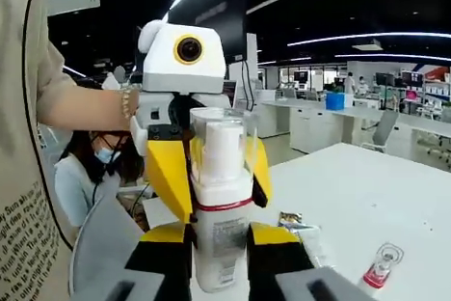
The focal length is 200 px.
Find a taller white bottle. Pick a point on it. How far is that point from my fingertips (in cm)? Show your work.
Where the fingertips would meet: pixel (237, 216), depth ≈ 12.8 cm
Taller white bottle: pixel (222, 149), depth ≈ 8.4 cm
Forward = object depth − fingertip depth = 8.4 − 12.8 = -4.4 cm
Right of the fingertips ≈ -1.1 cm
Down from the fingertips ≈ -4.9 cm
Distance = √(forward² + right² + down²) = √((-4.4)² + (-1.1)² + (-4.9)²) = 6.7 cm
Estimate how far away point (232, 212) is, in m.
0.090
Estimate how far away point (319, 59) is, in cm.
525.3
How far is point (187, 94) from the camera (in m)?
0.182
